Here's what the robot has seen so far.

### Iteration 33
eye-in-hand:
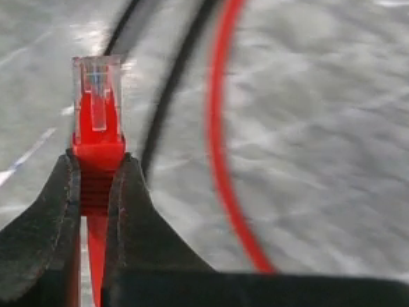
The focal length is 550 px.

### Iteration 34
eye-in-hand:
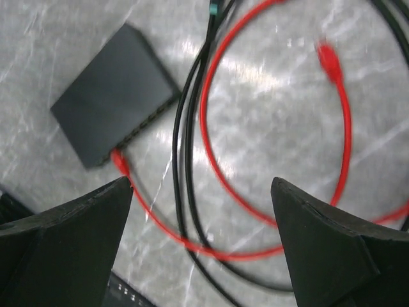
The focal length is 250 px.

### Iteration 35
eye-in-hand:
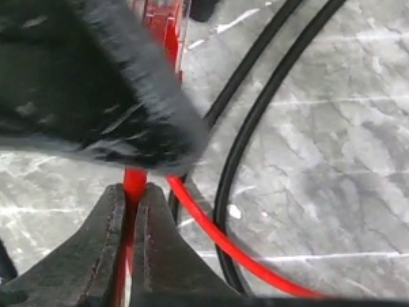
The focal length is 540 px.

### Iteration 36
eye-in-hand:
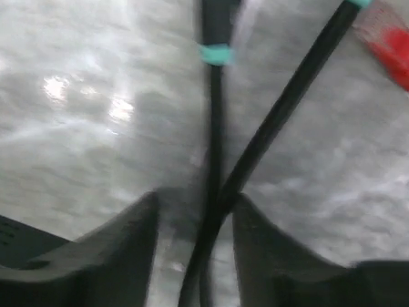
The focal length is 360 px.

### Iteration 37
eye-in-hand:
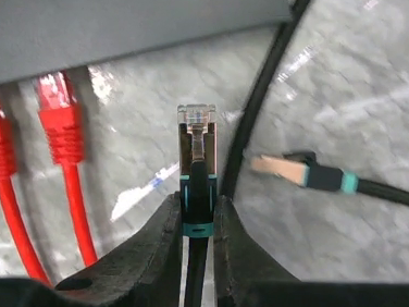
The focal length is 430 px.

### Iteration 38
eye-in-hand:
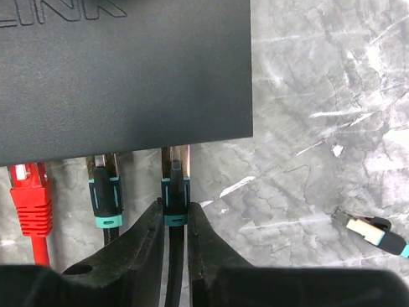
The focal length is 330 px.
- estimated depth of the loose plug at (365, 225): 162 millimetres
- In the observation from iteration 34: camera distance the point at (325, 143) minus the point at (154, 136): -66 millimetres
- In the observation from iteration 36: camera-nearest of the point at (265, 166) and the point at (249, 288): the point at (249, 288)
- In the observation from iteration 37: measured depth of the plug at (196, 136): 136 millimetres
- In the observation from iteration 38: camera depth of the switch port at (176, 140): 117 millimetres
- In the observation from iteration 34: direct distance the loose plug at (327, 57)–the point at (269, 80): 55 millimetres
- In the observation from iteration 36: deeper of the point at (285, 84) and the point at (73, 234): the point at (73, 234)
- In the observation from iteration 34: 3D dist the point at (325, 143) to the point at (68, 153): 340 millimetres
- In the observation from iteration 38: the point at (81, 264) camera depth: 76 millimetres
